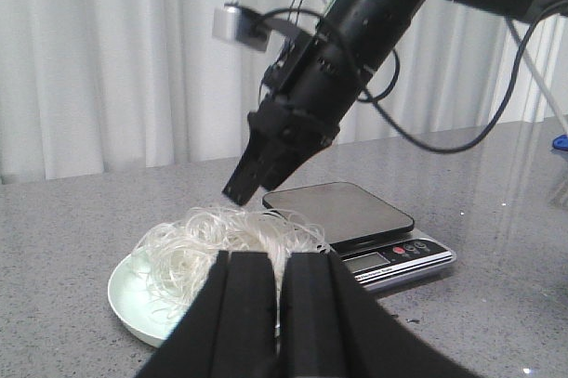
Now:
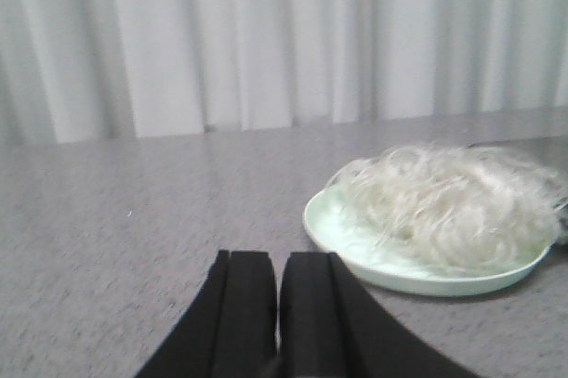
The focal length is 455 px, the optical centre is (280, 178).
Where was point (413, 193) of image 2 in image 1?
[208, 256]
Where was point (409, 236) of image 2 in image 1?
hidden
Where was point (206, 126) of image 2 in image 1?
[3, 177]
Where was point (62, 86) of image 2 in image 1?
out of view
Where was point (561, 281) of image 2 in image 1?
hidden
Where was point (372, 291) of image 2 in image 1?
hidden
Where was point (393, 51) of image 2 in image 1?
[201, 97]
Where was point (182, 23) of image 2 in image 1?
out of view
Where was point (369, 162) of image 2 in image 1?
[173, 225]
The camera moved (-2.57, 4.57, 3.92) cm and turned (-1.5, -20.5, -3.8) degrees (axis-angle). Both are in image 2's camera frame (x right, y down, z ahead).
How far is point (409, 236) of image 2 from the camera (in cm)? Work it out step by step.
In image 1: hidden, so can't triangulate
Depth ≈ 32.8 cm
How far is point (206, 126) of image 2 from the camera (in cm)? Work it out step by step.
In image 1: (3, 177)
Lens distortion: small
Corrected for the turn = (3, 177) rotated by (1.5, 20.5, 3.8) degrees = (194, 155)
Parallax in y = 155 − 126 = 29 px
Pixels from centre = 155 − 178 = -23 px
Depth = (focal length × move down − pixels from centre × move ahead) / parallax = (455 × 4.57 − (-23) × 3.92) / 29 = (2079.35 − (-90.16)) / 29 = 2169.51 / 29 = 74.8 cm
